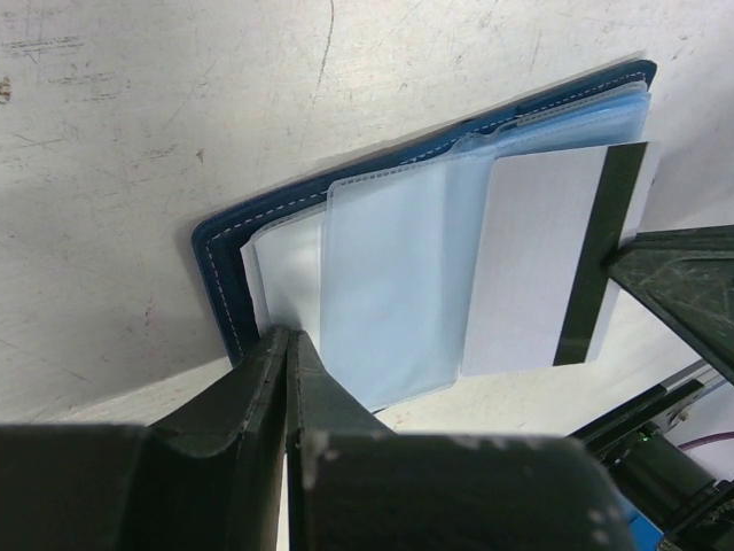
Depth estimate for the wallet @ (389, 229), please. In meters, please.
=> 0.142 m
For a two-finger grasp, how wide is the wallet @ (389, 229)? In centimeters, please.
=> 14.1 cm
